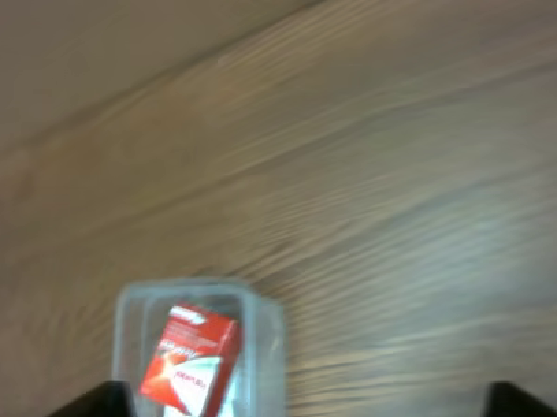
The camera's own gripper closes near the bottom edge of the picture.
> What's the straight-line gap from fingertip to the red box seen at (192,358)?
Roughly 316 millimetres.
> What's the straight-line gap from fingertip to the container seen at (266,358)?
Roughly 316 millimetres.
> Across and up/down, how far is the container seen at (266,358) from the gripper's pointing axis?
Left by 34 millimetres; down by 190 millimetres.
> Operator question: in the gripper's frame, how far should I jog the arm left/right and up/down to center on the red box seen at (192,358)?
Left by 97 millimetres; down by 182 millimetres.
